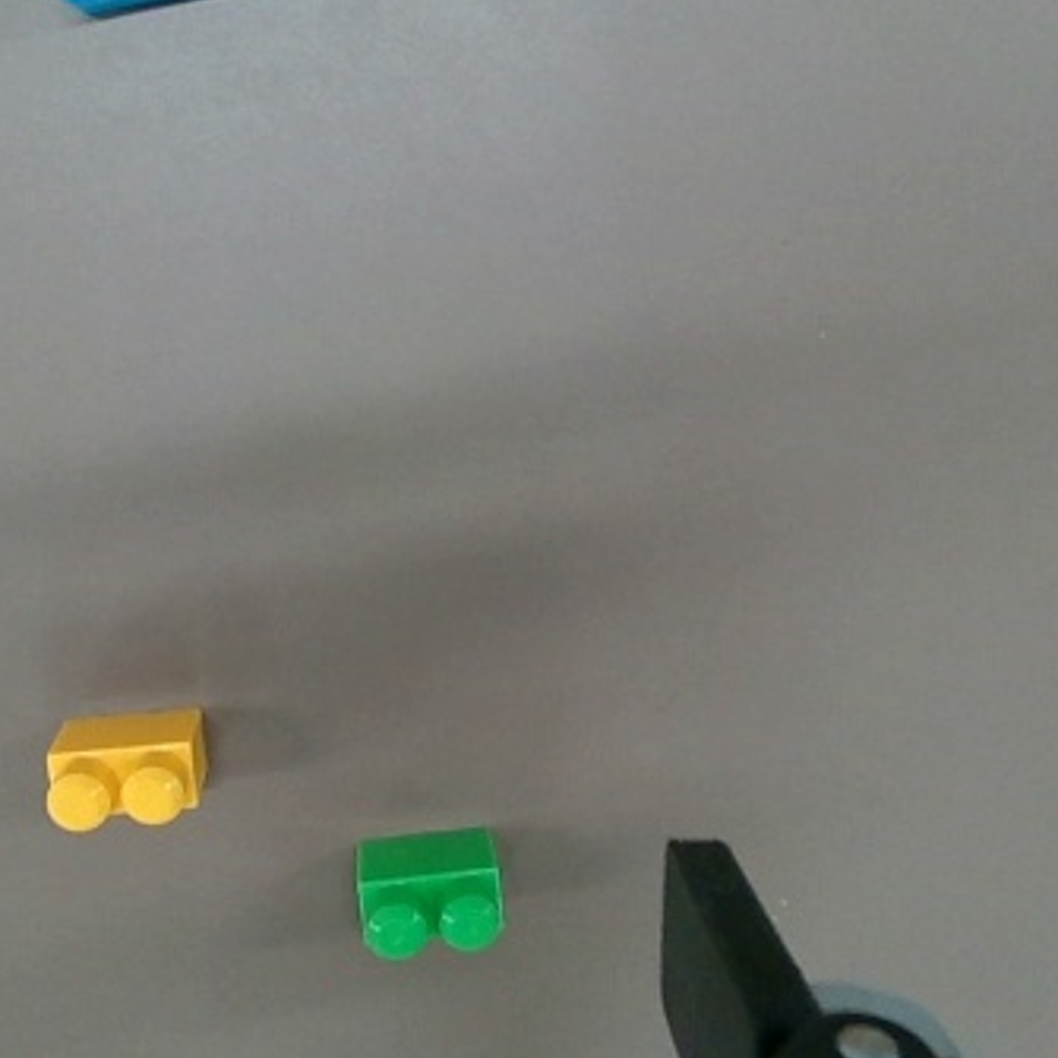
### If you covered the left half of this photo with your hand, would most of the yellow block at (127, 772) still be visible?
no

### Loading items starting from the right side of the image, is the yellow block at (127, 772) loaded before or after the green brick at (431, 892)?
after

